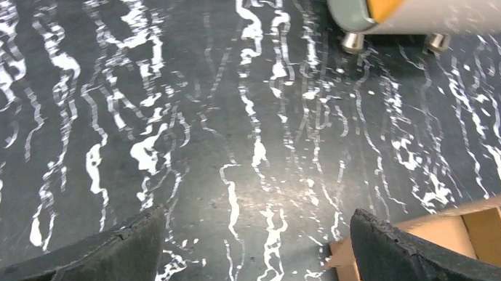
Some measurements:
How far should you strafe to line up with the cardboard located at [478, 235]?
25.7 cm to the right
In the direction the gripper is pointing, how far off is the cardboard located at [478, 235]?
About 10.0 cm
